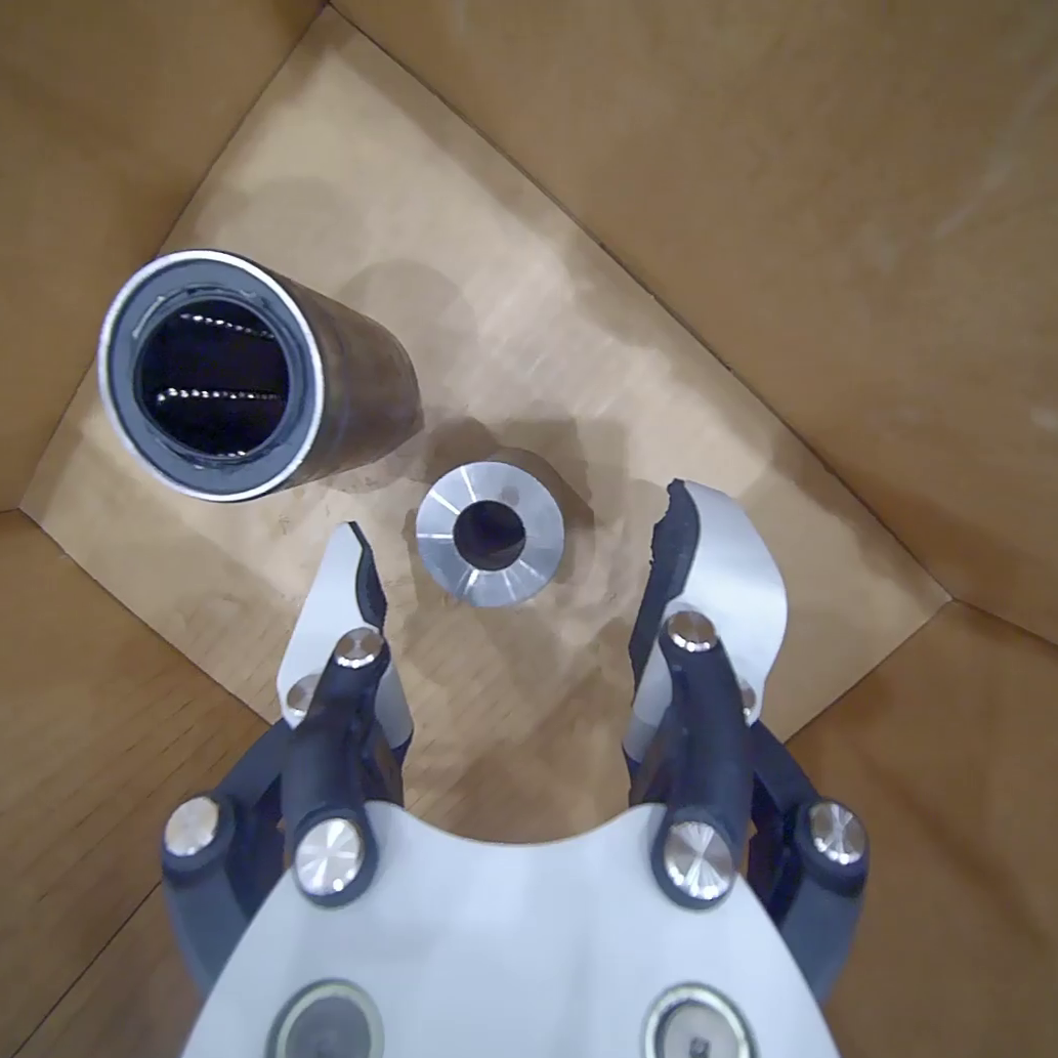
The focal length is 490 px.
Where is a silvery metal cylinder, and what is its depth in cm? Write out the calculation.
Location: (492, 535)
Edges: (421, 556), (561, 510)
Span in the image = sqrt((561 - 421)**2 + (556 - 510)**2) = 147 px
Physical span ~ 3.7 cm
Distance from the camera = focal length * physical span / span in the image = 490 * 3.7 / 147 = 12.3 cm
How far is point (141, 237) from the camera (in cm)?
14.9
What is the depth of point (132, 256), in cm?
15.1
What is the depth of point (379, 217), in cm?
15.3
